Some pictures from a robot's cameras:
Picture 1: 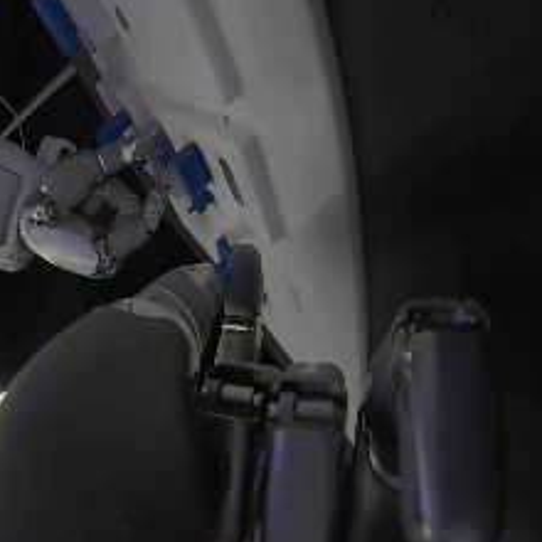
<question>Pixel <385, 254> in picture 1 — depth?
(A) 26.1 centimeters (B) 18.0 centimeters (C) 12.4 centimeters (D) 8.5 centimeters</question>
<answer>(C) 12.4 centimeters</answer>
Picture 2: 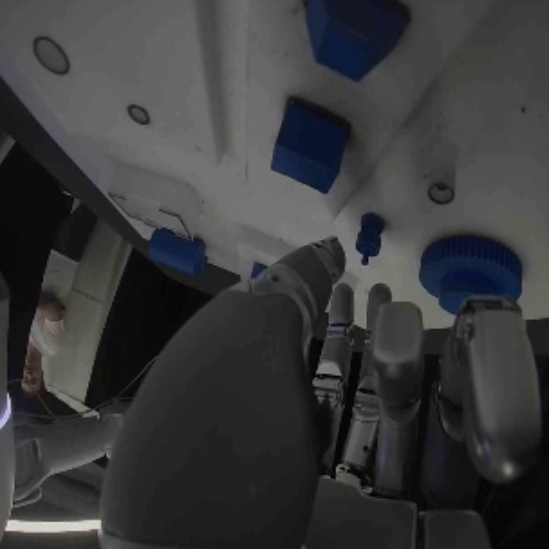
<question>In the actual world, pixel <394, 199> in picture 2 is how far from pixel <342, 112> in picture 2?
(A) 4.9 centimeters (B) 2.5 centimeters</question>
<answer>(A) 4.9 centimeters</answer>
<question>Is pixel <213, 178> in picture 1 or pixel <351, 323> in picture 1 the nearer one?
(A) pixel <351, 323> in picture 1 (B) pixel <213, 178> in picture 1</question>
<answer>(A) pixel <351, 323> in picture 1</answer>
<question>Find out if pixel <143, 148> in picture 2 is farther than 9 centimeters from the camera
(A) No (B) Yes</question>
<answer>(B) Yes</answer>
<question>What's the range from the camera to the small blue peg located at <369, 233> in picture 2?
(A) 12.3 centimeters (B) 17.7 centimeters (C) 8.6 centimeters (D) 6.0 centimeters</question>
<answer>(A) 12.3 centimeters</answer>
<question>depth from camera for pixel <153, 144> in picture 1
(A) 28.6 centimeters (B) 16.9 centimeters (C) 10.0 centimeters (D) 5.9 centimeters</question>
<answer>(A) 28.6 centimeters</answer>
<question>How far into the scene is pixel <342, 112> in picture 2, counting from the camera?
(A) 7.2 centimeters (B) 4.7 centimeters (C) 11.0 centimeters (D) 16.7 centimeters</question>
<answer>(A) 7.2 centimeters</answer>
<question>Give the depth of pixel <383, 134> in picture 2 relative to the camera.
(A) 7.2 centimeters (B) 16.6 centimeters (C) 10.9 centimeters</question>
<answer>(A) 7.2 centimeters</answer>
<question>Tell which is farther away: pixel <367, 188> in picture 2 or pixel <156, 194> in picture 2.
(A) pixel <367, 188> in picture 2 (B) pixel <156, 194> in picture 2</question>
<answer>(B) pixel <156, 194> in picture 2</answer>
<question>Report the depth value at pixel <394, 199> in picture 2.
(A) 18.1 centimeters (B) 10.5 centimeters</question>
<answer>(B) 10.5 centimeters</answer>
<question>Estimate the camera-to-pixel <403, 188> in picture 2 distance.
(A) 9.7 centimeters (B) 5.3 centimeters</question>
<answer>(A) 9.7 centimeters</answer>
